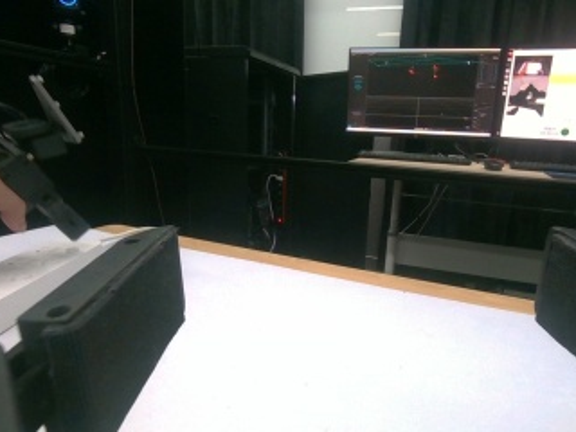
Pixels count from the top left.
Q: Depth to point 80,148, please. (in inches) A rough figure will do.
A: Roughly 61 inches.
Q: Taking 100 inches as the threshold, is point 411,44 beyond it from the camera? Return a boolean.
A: False
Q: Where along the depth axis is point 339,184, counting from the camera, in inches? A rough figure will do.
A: Depth: 87 inches.
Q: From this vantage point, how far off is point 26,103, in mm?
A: The camera is 1368 millimetres from point 26,103.
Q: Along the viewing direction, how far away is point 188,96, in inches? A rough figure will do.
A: 72 inches.
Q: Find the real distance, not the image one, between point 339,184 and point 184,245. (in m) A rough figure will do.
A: Straight line: 1.62 metres.
